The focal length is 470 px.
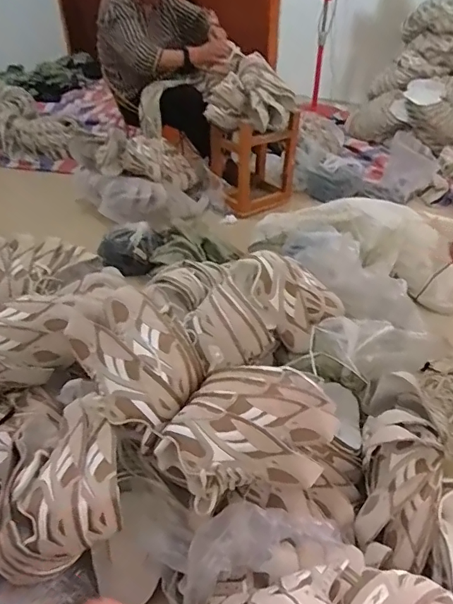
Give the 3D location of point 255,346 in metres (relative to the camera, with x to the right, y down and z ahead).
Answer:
(0.067, 0.102, 1.046)

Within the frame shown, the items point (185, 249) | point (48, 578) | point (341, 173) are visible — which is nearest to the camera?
point (48, 578)

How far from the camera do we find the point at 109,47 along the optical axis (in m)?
2.504

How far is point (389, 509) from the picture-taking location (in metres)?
0.819

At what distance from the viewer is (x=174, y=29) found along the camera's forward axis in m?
2.554

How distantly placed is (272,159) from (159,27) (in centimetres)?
82.8

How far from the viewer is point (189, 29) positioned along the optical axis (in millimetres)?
2636

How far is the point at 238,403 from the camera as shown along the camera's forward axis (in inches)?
29.75

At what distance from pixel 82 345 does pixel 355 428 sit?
26.49 inches

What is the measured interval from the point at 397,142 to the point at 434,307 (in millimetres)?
1107

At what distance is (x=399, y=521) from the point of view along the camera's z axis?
81.4cm

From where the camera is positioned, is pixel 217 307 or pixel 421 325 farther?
pixel 421 325

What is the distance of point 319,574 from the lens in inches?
23.92

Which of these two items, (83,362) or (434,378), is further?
(434,378)

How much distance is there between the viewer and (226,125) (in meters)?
2.197

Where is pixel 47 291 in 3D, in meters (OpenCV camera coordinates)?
(-0.461, -0.023, 1.244)

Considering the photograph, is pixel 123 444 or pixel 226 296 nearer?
pixel 123 444

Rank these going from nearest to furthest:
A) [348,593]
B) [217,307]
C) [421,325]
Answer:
[348,593]
[217,307]
[421,325]

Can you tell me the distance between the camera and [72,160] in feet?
9.074

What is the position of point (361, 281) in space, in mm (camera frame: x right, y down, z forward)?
(419, -60, 1439)

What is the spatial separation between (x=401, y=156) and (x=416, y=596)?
2235 mm

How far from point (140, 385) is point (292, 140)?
1822 millimetres

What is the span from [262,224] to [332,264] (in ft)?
1.755
